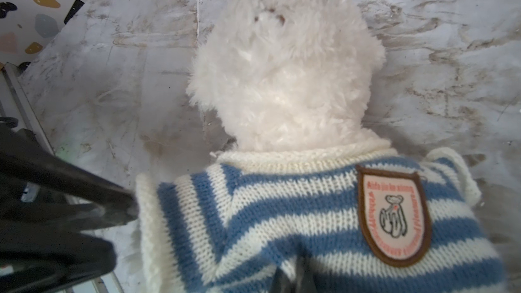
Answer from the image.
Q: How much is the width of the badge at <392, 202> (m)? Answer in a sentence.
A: The width of the badge at <392, 202> is 0.030 m.
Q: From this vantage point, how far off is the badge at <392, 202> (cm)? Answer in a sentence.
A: The range from the camera to the badge at <392, 202> is 8.8 cm.
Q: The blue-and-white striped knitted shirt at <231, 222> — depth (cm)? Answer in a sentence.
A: The z-distance from the camera to the blue-and-white striped knitted shirt at <231, 222> is 9.2 cm.
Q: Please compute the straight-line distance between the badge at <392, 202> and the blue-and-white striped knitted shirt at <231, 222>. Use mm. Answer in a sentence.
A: The vector from the badge at <392, 202> to the blue-and-white striped knitted shirt at <231, 222> has a length of 69 mm.
